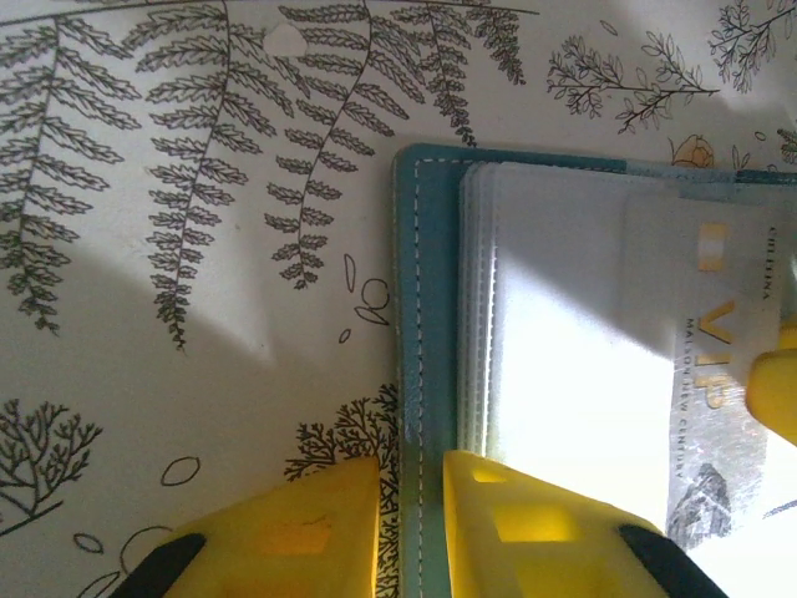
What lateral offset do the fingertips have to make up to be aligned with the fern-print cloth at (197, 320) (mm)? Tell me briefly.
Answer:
36 mm left, approximately.
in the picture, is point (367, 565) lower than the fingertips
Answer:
Yes.
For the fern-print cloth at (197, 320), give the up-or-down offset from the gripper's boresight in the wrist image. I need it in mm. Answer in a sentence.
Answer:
Jog 34 mm up.
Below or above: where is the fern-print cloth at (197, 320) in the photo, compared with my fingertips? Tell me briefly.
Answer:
The fern-print cloth at (197, 320) appears above the fingertips in the photo.
